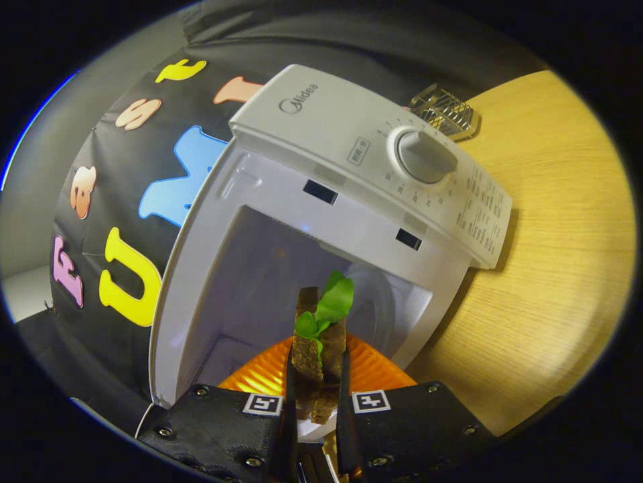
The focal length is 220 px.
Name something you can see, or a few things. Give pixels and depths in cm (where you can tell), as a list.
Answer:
- small wire rack (445,111)
- green leaf (333,302)
- brown sandwich (311,349): 10.5 cm
- orange ribbed plate (378,369): 8.8 cm
- white microwave (351,134): 11.2 cm
- pale wooden worktop (552,255)

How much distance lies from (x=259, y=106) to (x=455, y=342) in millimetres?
258

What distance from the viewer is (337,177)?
0.410 ft

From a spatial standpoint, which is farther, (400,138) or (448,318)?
(448,318)

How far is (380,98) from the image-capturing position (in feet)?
0.369

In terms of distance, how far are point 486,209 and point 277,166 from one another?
6.14 inches

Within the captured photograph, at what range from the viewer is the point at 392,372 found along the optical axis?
83 millimetres

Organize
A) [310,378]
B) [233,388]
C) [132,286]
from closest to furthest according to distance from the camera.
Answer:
1. [233,388]
2. [310,378]
3. [132,286]

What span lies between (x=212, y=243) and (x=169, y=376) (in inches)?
6.26

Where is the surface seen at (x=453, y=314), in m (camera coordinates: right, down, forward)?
(0.129, 0.080, 0.175)

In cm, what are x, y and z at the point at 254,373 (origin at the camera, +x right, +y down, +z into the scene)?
(-3.2, 7.2, 8.3)

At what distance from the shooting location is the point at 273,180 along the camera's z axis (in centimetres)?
13.8

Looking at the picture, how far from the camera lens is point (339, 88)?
0.352ft

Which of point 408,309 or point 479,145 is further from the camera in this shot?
point 479,145

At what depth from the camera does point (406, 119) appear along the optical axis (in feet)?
0.383

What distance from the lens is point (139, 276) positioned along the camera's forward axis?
496 millimetres

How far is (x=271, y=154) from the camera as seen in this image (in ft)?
0.414

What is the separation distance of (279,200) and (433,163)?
10.3 cm
